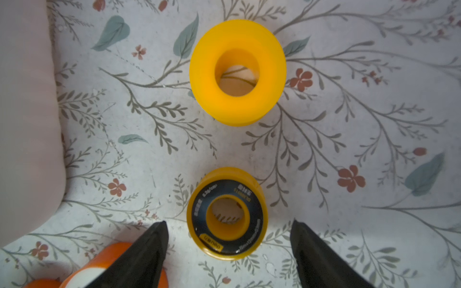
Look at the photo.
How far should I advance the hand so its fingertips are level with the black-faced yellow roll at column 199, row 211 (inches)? About 0.5 inches
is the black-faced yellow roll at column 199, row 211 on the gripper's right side No
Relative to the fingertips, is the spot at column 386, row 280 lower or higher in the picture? Lower
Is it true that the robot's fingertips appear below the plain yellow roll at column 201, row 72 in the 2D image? Yes
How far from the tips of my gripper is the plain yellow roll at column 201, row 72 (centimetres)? About 9.1 centimetres
